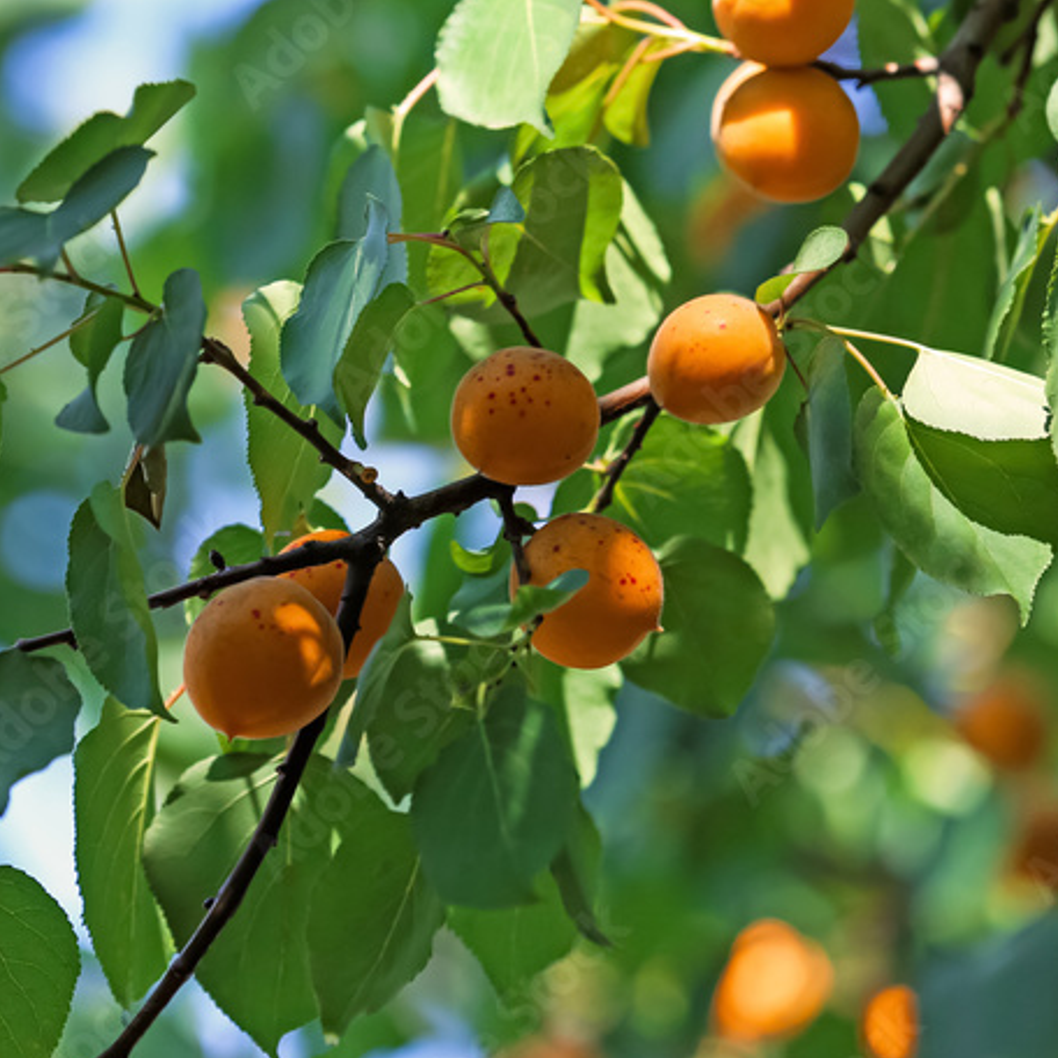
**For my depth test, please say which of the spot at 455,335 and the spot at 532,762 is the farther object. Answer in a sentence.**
That would be the spot at 455,335.

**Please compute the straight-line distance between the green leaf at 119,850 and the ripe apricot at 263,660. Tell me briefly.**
About 4.3 in, straight-line.

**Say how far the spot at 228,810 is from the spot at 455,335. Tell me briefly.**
Just about 7.0 in.

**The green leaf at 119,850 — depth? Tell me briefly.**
Around 28.5 in.

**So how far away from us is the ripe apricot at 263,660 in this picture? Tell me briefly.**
About 25.2 in.

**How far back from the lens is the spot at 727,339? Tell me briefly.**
About 26.7 in.

